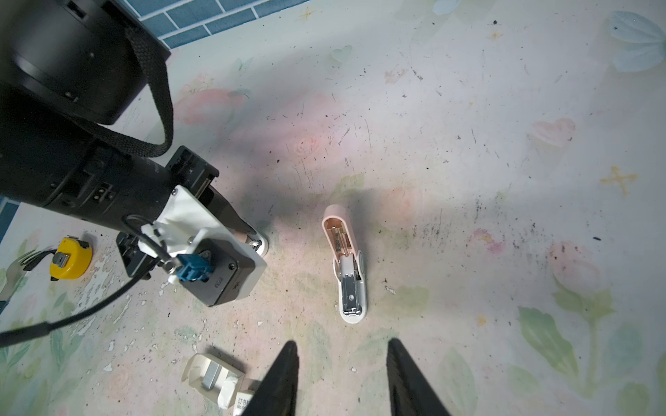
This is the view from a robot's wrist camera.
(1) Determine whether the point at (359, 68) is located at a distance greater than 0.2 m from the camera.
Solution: yes
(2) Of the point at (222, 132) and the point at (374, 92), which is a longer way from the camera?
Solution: the point at (222, 132)
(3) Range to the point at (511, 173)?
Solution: 0.240 m
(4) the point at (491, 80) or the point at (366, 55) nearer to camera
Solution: the point at (491, 80)
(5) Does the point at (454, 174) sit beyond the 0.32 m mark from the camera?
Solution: no
